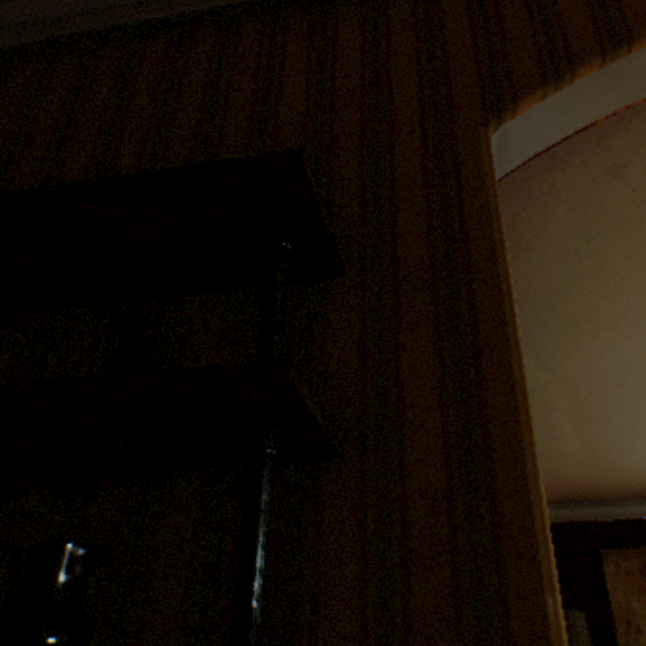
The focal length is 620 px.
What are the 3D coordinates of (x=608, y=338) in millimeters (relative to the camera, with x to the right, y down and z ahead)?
(2034, 109, 4260)

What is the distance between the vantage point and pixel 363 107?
170 centimetres

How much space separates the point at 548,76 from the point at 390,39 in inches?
19.3

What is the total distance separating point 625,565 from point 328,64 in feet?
25.7

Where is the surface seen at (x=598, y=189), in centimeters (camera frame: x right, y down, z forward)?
(138, -66, 300)

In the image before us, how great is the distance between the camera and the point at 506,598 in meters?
1.01

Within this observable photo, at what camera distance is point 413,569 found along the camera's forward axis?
1.07 metres

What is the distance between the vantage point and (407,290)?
136cm

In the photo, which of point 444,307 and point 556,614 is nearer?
point 556,614

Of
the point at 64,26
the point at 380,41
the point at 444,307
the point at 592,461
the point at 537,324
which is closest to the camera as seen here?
the point at 444,307

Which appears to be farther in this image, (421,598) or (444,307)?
(444,307)

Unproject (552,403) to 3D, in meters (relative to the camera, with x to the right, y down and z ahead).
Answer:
(2.02, 0.71, 5.27)

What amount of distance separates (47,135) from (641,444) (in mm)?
6085

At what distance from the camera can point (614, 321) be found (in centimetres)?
406

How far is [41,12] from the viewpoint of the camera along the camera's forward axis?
2227mm

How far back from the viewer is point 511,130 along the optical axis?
1617 mm

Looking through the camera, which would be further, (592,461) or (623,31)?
(592,461)

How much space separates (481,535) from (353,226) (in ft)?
2.51

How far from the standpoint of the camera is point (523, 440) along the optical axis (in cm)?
113

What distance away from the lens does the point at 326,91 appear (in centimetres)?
177

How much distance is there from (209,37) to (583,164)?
182cm

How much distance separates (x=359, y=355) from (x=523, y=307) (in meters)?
2.92

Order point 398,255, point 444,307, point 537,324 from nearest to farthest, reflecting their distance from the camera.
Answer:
point 444,307
point 398,255
point 537,324
